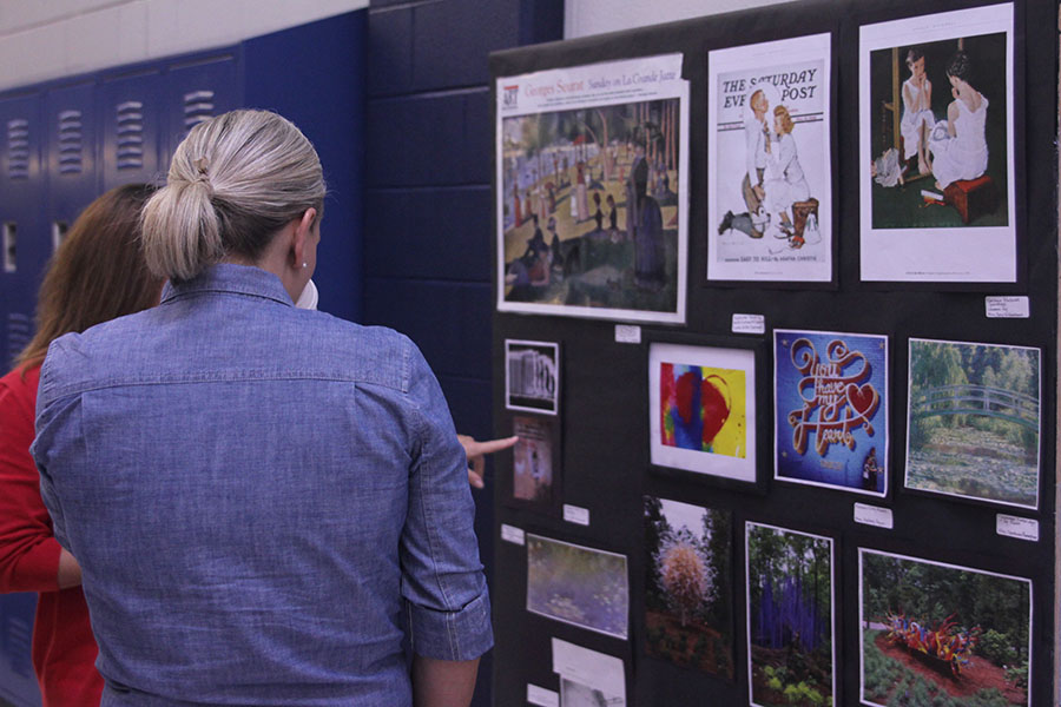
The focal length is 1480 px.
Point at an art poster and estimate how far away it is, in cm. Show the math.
Location: (594, 191)
Endpoints: (590, 316), (599, 64)
Size in the image = √((599 - 590)² + (316 - 64)²) = 252 px
Physical size ≈ 42.7 cm
Depth = focal length × physical size / size in the image = 1480 × 42.7 / 252 = 250.8 cm
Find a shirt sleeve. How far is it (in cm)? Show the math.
Location: (441, 534)
Endpoints: (410, 343), (453, 659)
Size in the image = √((453 - 410)² + (659 - 343)²) = 319 px
Physical size ≈ 36.5 cm
Depth = focal length × physical size / size in the image = 1480 × 36.5 / 319 = 169.3 cm
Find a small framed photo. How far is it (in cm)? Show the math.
Location: (974, 421)
Endpoints: (957, 342), (992, 502)
Size in the image = √((992 - 957)² + (502 - 342)²) = 164 px
Physical size ≈ 22.9 cm
Depth = focal length × physical size / size in the image = 1480 × 22.9 / 164 = 206.7 cm
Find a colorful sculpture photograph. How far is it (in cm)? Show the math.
Location: (690, 586)
Endpoints: (680, 503), (699, 668)
Size in the image = √((699 - 680)² + (668 - 503)²) = 166 px
Physical size ≈ 26.8 cm
Depth = focal length × physical size / size in the image = 1480 × 26.8 / 166 = 238.9 cm
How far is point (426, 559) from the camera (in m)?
1.69
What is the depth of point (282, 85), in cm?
310.4
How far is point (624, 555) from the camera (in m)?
2.50
